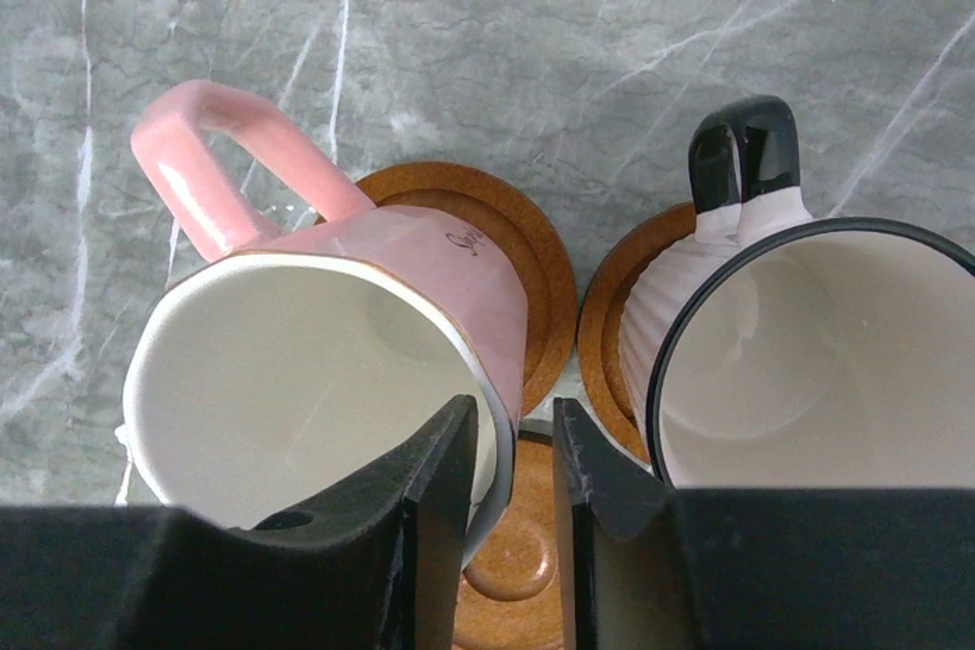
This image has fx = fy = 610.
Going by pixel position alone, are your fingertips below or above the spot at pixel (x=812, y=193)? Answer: below
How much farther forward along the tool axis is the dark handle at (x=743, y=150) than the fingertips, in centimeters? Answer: 4.2 cm
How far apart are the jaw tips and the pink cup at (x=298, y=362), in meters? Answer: 0.064 m
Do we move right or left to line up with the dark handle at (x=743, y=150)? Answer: right
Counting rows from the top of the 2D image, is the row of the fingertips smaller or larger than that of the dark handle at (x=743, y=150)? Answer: larger
